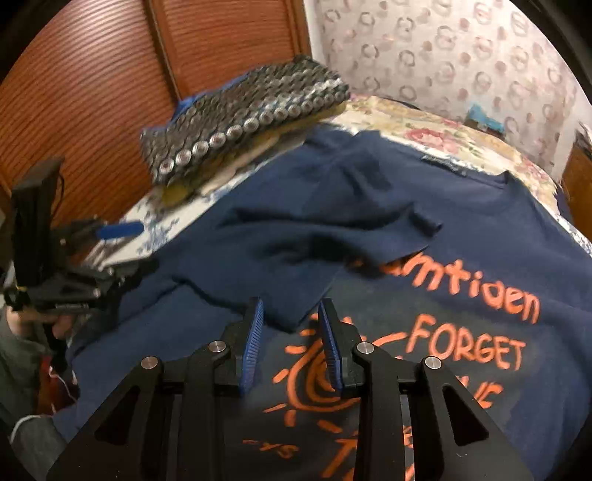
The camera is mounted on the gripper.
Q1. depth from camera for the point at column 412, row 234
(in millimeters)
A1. About 159 mm.

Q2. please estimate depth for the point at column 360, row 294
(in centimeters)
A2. The point at column 360, row 294 sits about 13.8 cm away.

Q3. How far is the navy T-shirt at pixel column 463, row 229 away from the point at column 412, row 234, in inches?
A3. It comes to 2.4 in.

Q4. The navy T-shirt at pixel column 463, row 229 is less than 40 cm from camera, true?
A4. Yes

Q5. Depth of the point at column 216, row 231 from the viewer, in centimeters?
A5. The point at column 216, row 231 sits about 19.0 cm away.

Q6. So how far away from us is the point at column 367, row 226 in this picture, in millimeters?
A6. 168 mm or so.

